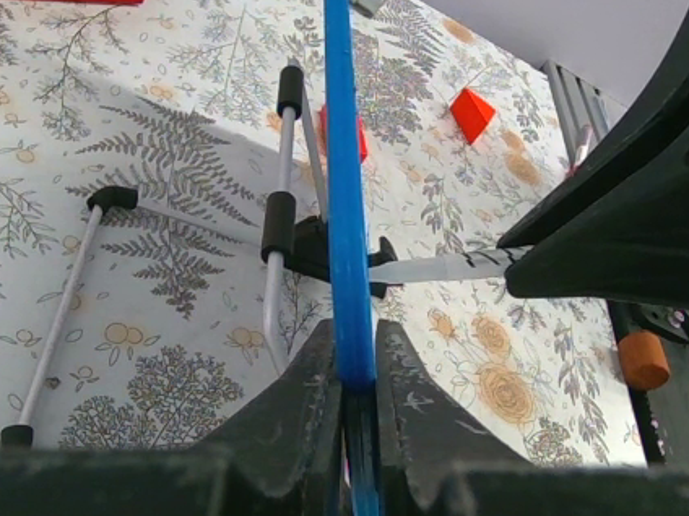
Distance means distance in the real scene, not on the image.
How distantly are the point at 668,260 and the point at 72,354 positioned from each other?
0.23 meters

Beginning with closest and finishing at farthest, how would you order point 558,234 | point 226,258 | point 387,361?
point 387,361 < point 558,234 < point 226,258

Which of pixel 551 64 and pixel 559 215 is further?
pixel 551 64

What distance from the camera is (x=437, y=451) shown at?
0.08m

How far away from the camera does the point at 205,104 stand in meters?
0.45

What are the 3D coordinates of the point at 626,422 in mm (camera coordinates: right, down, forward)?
(184, 107, 448)

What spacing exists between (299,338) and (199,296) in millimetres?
55

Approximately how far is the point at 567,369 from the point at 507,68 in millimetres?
404

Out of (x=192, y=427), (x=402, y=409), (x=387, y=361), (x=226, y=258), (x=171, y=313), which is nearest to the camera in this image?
(x=402, y=409)

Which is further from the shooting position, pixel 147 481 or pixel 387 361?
pixel 387 361

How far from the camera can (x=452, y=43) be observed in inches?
28.08

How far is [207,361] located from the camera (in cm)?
32.4

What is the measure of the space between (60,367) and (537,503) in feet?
0.94

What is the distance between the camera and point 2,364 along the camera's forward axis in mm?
277

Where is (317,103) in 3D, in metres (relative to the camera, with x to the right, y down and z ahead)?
(-0.019, -0.114, 0.513)

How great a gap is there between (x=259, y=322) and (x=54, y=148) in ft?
0.45

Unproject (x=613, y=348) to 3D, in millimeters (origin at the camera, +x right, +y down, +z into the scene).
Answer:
(194, 65, 497)

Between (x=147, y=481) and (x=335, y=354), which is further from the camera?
(x=335, y=354)

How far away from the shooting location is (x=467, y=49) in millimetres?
725

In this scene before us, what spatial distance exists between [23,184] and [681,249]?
288 mm

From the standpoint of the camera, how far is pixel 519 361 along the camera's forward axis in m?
0.44

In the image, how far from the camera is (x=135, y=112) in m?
0.41

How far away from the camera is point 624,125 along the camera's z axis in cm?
23.6
